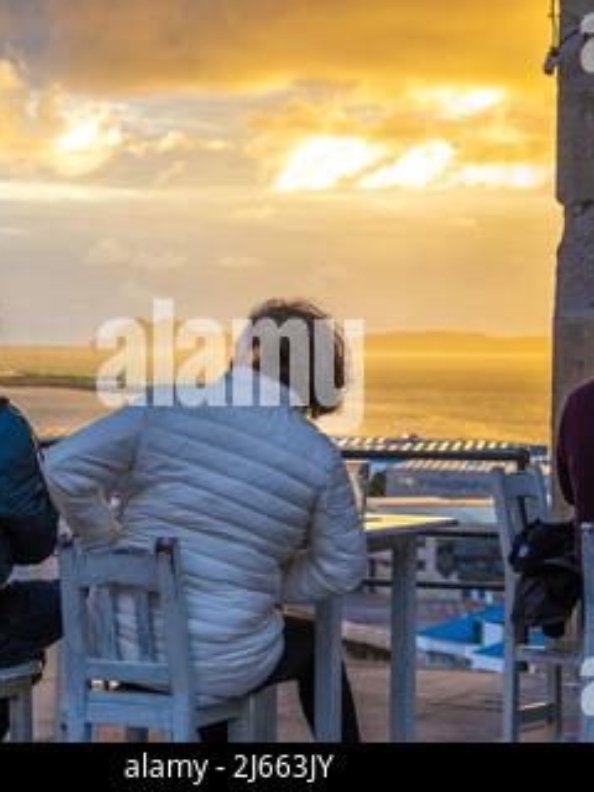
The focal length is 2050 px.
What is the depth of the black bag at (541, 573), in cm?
557.0
